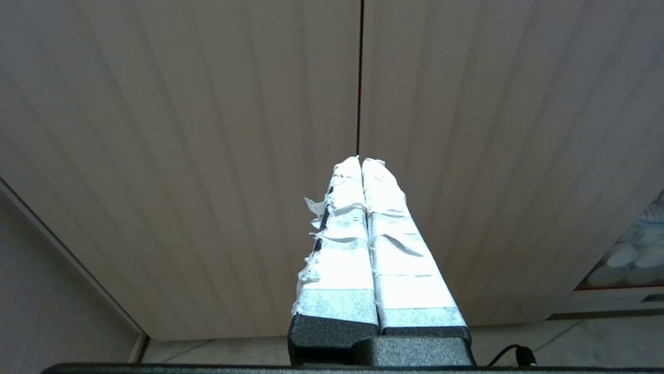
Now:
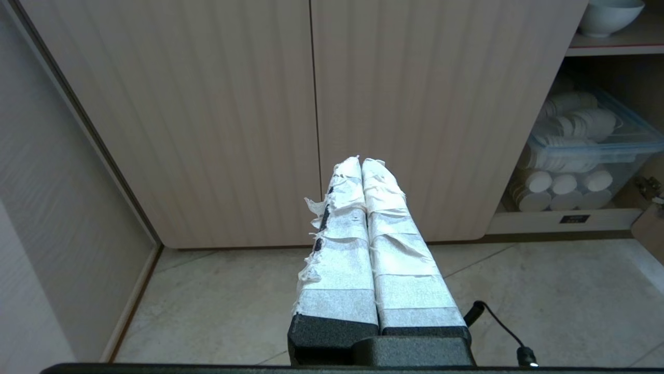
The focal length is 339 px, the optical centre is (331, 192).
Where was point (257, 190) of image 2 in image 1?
[270, 284]
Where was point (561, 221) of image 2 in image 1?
[644, 299]
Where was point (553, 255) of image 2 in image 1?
[631, 338]
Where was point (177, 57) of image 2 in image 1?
[158, 141]
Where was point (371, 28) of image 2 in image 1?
[449, 98]
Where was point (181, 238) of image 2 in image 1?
[172, 331]
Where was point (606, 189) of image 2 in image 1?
out of view
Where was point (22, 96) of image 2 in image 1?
out of view
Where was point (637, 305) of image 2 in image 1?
out of view
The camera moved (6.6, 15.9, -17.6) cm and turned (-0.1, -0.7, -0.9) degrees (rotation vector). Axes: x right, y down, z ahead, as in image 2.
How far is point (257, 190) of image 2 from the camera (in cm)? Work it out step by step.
Same point in image 1: (270, 284)
Lens distortion: small
Corrected for the turn = (270, 284) rotated by (0.1, 0.7, 0.9) degrees = (273, 282)
Disparity in y = 282 - 190 = 92 px
Pixels from centre = 282 - 192 = 90 px
Depth = (focal length · move down - pixels from centre · move ahead) / disparity = (339 · 15.9 - 90 · (-17.6)) / 92 = (5390.1 - (-1584)) / 92 = 6974.1 / 92 = 75.8 cm
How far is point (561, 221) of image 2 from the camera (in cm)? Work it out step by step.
Same point in image 1: (644, 299)
Lens distortion: small
Corrected for the turn = (644, 299) rotated by (0.1, 0.7, 0.9) degrees = (650, 305)
Disparity in x = 650 - 561 = 89 px
Pixels from centre = 650 - 331 = 319 px
Depth = (focal length · move right - pixels from centre · move ahead) / disparity = (339 · 6.6 - 319 · (-17.6)) / 89 = (2237.4 - (-5614.4)) / 89 = 7851.8 / 89 = 88.2 cm
